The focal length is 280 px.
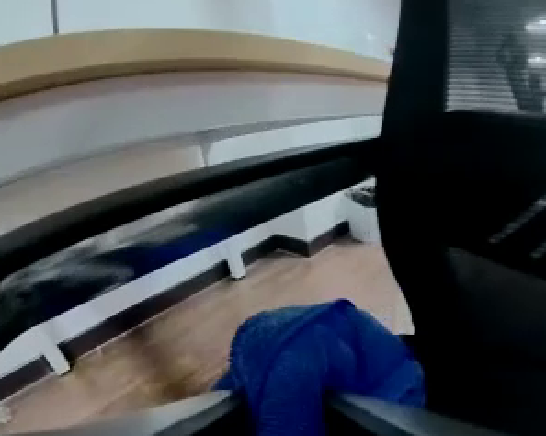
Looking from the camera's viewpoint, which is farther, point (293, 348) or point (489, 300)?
point (489, 300)

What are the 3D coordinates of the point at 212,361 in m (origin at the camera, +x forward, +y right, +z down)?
(0.904, -0.225, 0.508)

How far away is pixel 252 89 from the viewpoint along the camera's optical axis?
10.18 inches

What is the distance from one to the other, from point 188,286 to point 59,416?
786mm

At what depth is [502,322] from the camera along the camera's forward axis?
0.569 feet

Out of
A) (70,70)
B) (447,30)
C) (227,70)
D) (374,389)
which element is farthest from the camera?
(227,70)

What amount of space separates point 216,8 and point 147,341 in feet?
5.193

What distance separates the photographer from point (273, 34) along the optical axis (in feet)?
3.859

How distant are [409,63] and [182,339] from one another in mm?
1138

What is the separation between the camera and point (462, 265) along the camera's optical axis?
7.10 inches

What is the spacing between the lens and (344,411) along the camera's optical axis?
0.071m

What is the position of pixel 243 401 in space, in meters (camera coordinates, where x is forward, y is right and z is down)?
(0.082, -0.011, 0.062)

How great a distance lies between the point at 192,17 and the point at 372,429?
1561 millimetres

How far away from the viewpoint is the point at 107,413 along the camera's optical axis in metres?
0.713

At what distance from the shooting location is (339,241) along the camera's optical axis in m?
1.630

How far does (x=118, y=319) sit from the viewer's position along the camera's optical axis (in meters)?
1.090

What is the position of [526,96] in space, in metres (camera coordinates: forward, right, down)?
(0.138, 0.165, -0.087)

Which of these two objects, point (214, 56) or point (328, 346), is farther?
point (214, 56)

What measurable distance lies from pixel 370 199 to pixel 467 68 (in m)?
1.433

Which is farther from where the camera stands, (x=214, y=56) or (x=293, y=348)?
(x=214, y=56)

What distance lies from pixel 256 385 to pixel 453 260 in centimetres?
17.4

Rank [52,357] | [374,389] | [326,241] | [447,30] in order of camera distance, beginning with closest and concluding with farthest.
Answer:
1. [374,389]
2. [447,30]
3. [52,357]
4. [326,241]

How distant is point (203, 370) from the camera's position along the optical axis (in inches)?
34.04
